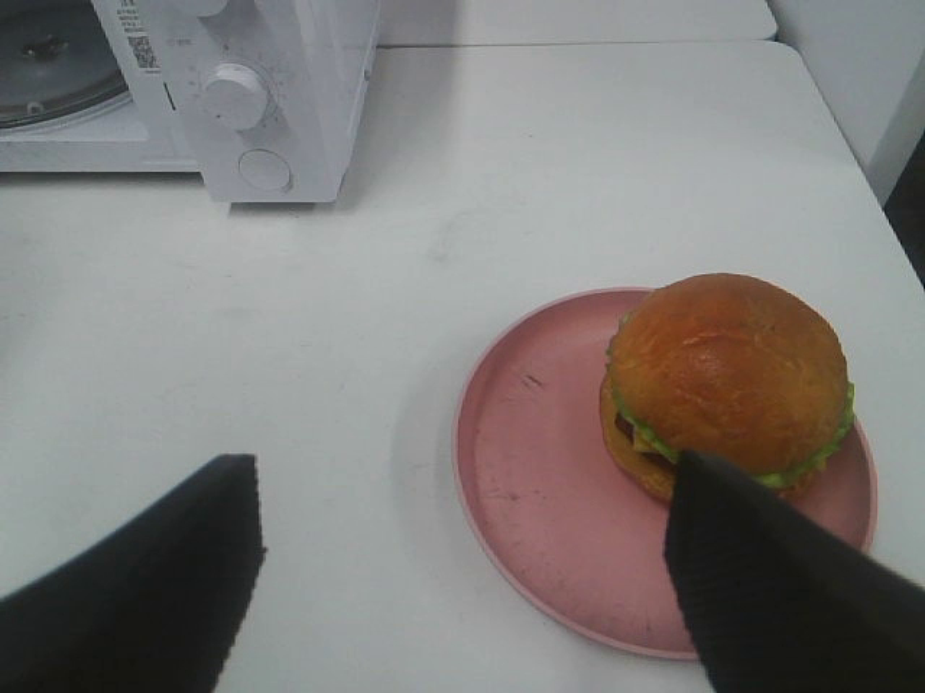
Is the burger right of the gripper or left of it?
right

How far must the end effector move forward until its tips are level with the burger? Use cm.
17.1

